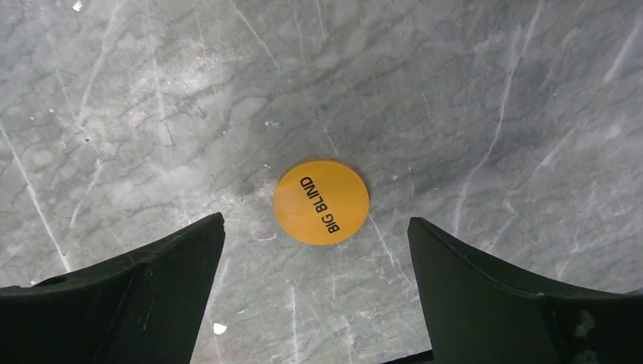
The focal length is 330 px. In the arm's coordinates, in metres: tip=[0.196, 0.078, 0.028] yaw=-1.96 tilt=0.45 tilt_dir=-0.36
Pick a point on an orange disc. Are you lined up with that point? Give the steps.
Orange disc: pixel (321, 201)
Spot straight below the gripper: (316, 203)
Offset right in the image ≈ 0.003 m
Offset up in the image ≈ 0.001 m
Image right, in the arm's axes = (cos(yaw), sin(yaw)) = (cos(-1.96), sin(-1.96)) = (-0.379, -0.925)
Image up, in the arm's axes = (-sin(yaw), cos(yaw)) = (0.925, -0.379)
Move = offset right · image right + offset up · image up = 0.003 · (-0.379, -0.925) + 0.001 · (0.925, -0.379) = (0.000, -0.003) m
New position = tip + move = (0.196, 0.078) + (0.000, -0.003) = (0.196, 0.075) m
Distance to move = √(0.000² + (-0.003)²) = 0.003 m
Lined up (within 0.02 m)? 0.003 < 0.02, so yes
